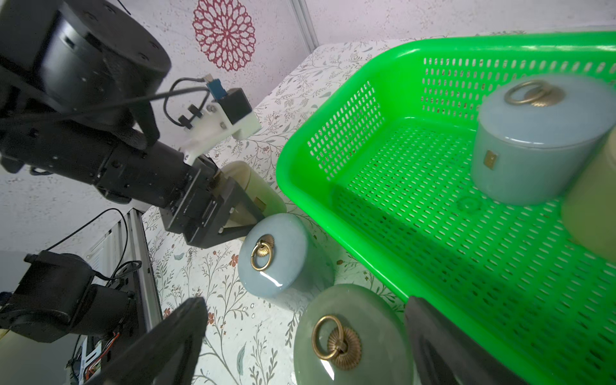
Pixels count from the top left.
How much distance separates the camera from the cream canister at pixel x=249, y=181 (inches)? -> 9.5 in
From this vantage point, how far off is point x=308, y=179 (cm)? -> 29.4 cm
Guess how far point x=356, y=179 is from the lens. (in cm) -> 32.7 cm
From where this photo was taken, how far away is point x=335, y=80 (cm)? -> 53.2 cm
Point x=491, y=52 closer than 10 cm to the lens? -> Nope
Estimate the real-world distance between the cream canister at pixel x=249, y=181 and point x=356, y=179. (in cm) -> 16.4 cm
